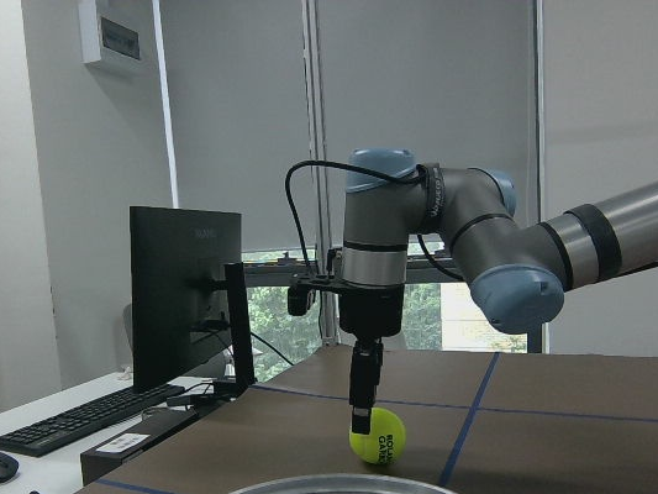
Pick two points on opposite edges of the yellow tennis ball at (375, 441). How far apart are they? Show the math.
Physical span ≈ 6.6 cm
Edges: (361, 457), (399, 418)
Span in pixels = sqrt((399 - 361)^2 + (457 - 418)^2) = 54 px
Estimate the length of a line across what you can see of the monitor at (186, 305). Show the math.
Physical span ≈ 31.6 cm
Edges: (185, 209), (187, 372)
Span in pixels = sqrt((187 - 185)^2 + (372 - 209)^2) = 163 px
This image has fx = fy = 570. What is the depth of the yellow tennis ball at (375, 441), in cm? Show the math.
Distance = focal length * physical span / span in pixels = 570 * 6.6 / 54 = 69.7 cm
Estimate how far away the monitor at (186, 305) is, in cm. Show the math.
Distance = focal length * physical span / span in pixels = 570 * 31.6 / 163 = 110.5 cm
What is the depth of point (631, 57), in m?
2.08
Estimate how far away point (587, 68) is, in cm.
213.7
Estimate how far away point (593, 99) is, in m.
2.15
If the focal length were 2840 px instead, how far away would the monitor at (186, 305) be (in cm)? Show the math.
Distance = focal length * physical span / span in pixels = 2840 * 31.6 / 163 = 550.6 cm
